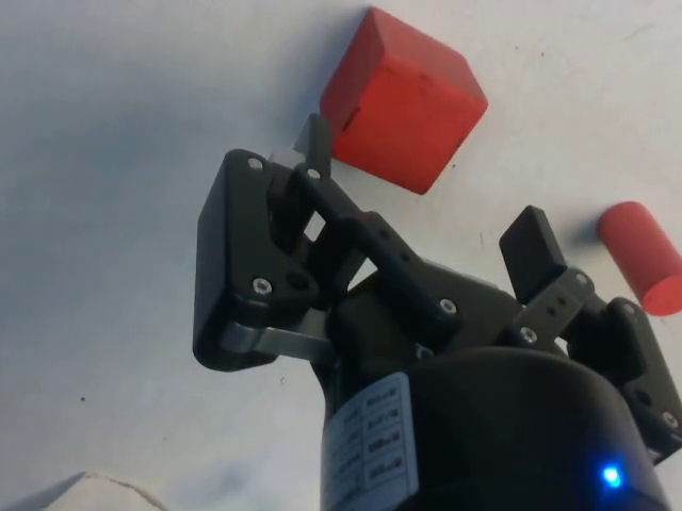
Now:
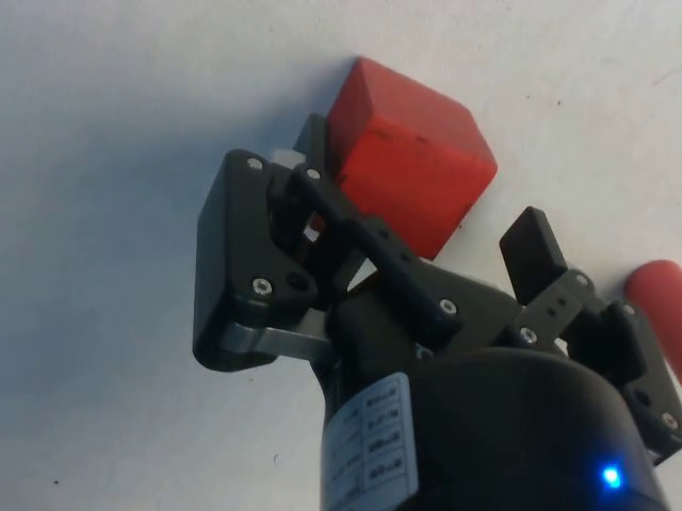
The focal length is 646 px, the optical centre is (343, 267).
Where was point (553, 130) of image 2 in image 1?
[537, 79]
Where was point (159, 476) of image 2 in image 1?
[174, 394]
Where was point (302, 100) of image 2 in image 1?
[319, 45]
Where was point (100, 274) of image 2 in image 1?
[133, 200]
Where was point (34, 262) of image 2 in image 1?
[75, 187]
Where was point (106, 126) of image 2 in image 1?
[146, 63]
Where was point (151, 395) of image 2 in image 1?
[172, 316]
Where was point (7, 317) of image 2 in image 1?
[48, 238]
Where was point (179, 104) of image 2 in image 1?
[212, 45]
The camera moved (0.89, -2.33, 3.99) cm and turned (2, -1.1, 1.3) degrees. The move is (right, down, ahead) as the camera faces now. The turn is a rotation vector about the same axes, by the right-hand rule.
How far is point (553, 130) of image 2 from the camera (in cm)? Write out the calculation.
Match in image 1: (537, 79)
Lens distortion: small
Corrected for the turn = (537, 79) rotated by (-2, 1.1, -1.3) degrees = (545, 98)
Shift in y = 98 − 130 = -32 px
Pixels from centre = 98 − 267 = -169 px
Depth = (focal length × move down − pixels from centre × move ahead) ÷ shift = (646 × (-2.33) − (-169) × 3.99) ÷ (-32) = (-1505.18 − (-674.31)) ÷ (-32) = -830.87 ÷ (-32) = 26.0 cm
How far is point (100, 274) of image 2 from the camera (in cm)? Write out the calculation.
Match in image 1: (133, 200)
Lens distortion: small
Corrected for the turn = (133, 200) rotated by (-2, 1.1, -1.3) degrees = (146, 228)
Shift in x = 146 − 100 = 46 px
Pixels from centre = 146 − 343 = -197 px
Depth = (focal length × move right − pixels from centre × move ahead) ÷ shift = (646 × 0.89 − (-197) × 3.99) ÷ 46 = (574.94 − (-786.03)) ÷ 46 = 1360.97 ÷ 46 = 29.6 cm
